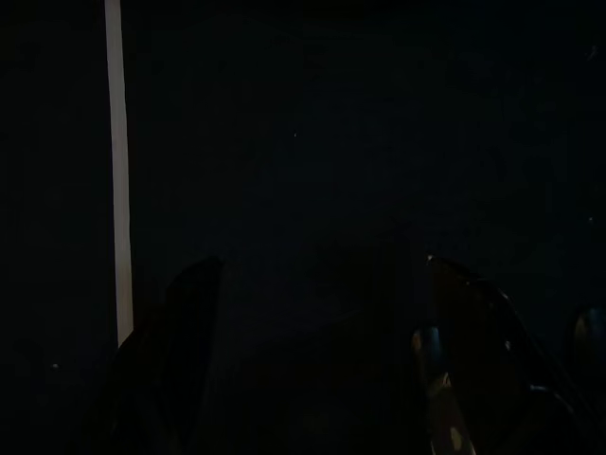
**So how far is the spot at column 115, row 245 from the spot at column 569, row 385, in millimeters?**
About 767 mm

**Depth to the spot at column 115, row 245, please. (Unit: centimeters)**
About 71.8 cm

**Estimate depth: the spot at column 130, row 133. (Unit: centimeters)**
About 72.2 cm

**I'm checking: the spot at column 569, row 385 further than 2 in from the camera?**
Yes

